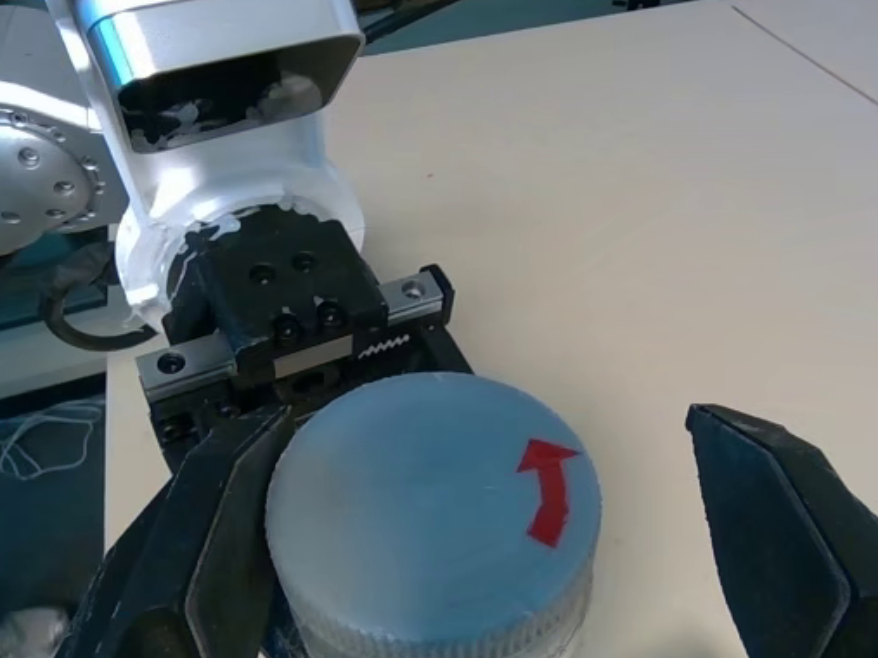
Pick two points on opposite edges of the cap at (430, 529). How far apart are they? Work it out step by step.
Actual size: about 4.6 cm
Edge pixels: (265, 511), (595, 548)
Size in the image = sqrt((595 - 265)^2 + (548 - 511)^2) = 332 px
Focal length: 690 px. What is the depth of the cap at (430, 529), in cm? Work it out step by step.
Depth = focal length * actual size / size in the image = 690 * 4.6 / 332 = 9.6 cm
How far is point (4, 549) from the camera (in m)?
1.048
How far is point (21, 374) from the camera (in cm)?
119.5
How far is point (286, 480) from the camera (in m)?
0.100
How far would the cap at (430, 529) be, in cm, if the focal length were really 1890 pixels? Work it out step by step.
Depth = focal length * actual size / size in the image = 1890 * 4.6 / 332 = 26.2 cm
